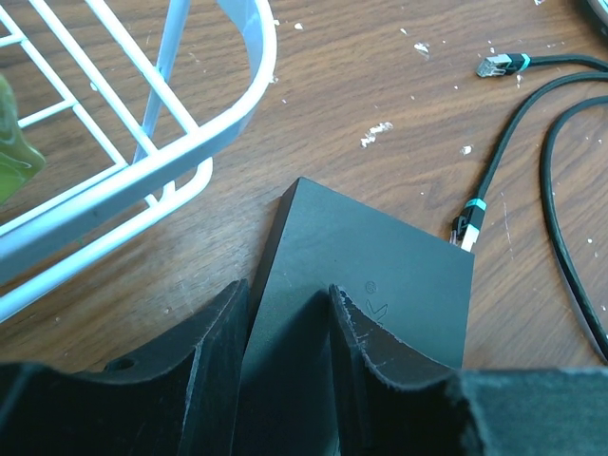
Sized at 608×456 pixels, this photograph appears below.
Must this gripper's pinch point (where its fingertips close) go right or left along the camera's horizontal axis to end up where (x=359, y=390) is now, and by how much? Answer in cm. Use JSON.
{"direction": "right", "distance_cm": 1.8}

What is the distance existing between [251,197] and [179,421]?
4.90 inches

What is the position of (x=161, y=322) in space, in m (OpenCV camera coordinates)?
(-0.060, 0.037, 0.149)

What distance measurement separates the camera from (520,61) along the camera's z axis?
0.264m

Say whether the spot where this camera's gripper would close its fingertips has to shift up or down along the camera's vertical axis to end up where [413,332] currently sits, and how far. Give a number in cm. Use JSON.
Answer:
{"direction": "down", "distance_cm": 2.0}

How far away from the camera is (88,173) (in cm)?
15.1

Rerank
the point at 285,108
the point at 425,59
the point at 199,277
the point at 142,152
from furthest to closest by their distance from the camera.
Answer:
the point at 425,59, the point at 285,108, the point at 199,277, the point at 142,152

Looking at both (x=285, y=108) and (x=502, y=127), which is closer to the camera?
(x=285, y=108)

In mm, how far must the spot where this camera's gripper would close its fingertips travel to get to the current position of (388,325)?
45

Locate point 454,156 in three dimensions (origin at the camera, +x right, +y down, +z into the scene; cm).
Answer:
(9.2, -4.7, 23.4)

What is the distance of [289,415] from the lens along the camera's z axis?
0.444ft

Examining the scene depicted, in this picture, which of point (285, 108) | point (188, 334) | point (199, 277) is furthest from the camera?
point (285, 108)

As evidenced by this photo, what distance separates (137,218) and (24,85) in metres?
0.117

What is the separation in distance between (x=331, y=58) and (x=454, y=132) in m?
0.093

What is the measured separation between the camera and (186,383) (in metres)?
0.066

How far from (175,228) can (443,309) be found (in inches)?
4.94

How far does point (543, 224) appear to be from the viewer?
0.252m

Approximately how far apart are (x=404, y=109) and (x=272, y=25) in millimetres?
183

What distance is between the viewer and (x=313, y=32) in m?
0.214

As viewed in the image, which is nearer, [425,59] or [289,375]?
[289,375]

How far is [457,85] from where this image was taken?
0.252 metres

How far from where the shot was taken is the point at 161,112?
0.169 meters

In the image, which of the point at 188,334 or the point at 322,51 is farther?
the point at 322,51

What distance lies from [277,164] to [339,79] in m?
0.070

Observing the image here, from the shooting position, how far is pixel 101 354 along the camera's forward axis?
0.454 ft

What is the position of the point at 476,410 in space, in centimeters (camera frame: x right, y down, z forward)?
(1.6, 1.7, 3.4)

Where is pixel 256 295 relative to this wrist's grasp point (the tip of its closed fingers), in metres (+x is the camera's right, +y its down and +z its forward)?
(-0.013, 0.002, 0.002)
